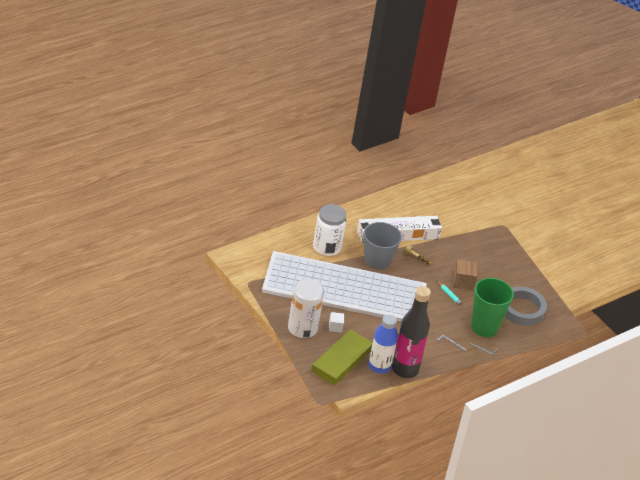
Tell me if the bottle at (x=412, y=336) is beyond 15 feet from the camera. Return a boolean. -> False
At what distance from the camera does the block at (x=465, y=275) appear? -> 12.5 feet.
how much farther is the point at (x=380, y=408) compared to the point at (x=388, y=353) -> 3.3 feet.
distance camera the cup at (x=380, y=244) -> 12.7 feet.
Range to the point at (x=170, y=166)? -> 17.1 feet.
